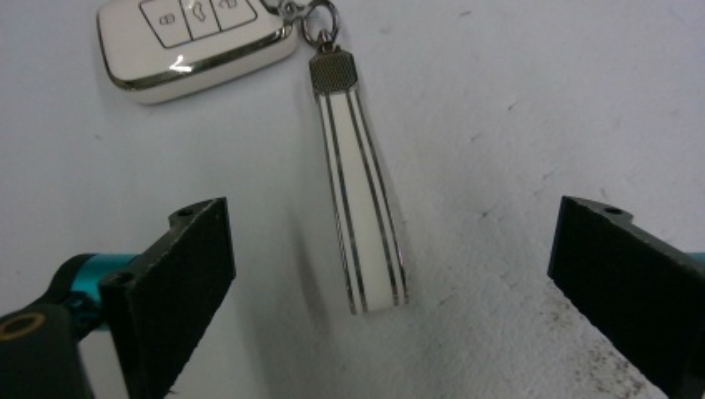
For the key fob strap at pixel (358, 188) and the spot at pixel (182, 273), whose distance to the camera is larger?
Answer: The key fob strap at pixel (358, 188), I'd say.
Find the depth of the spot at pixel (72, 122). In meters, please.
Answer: About 0.133 meters from the camera.
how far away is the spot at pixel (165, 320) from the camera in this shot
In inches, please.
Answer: It's about 2.6 inches away.
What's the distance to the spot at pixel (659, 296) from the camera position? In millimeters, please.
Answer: Its depth is about 63 millimeters.
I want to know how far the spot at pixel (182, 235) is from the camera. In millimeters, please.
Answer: Around 74 millimeters.
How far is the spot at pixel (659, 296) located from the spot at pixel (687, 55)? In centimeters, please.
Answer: Looks like 12.4 centimeters.
